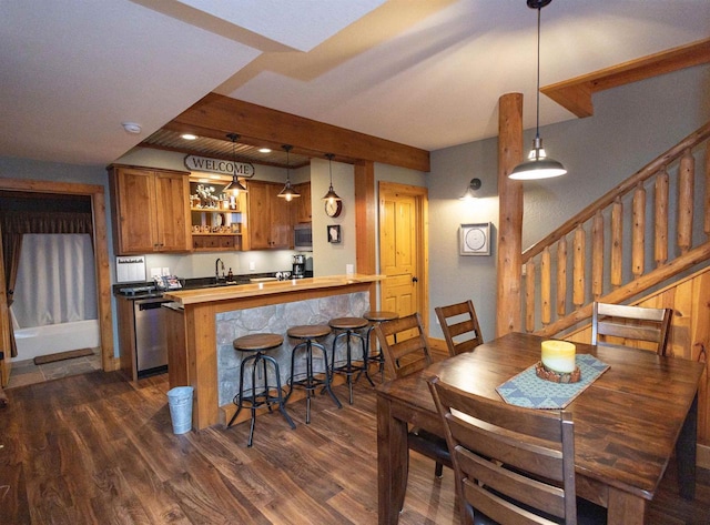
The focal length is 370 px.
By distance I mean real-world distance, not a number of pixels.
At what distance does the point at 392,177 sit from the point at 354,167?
500 millimetres

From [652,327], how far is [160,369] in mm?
4651

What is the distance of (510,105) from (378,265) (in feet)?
7.36

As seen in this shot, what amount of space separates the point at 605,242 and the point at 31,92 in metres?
4.60

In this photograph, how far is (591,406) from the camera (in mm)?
1473

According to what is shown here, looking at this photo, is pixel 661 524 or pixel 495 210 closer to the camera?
pixel 661 524

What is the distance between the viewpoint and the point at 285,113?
3443 millimetres

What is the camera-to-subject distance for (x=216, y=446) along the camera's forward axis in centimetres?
272

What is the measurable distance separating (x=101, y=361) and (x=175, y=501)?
3216 millimetres

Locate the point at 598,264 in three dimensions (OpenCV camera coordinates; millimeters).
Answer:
(1855, 17, 2852)

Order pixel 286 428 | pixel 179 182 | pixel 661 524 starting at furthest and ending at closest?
pixel 179 182 → pixel 286 428 → pixel 661 524

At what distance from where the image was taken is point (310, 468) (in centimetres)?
242

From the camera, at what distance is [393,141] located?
4500mm

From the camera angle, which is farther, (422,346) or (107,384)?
(107,384)

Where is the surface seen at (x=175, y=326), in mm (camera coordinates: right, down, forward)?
(-1509, 542, 3154)

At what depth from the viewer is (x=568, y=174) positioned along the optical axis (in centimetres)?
387

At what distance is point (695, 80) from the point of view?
3062 mm

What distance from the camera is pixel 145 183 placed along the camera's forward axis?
4480mm

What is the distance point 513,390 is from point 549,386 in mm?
178

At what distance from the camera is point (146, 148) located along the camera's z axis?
4613 mm

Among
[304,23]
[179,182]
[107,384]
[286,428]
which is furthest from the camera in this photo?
[179,182]

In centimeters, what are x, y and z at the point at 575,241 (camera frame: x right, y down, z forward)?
(178, -17, 302)
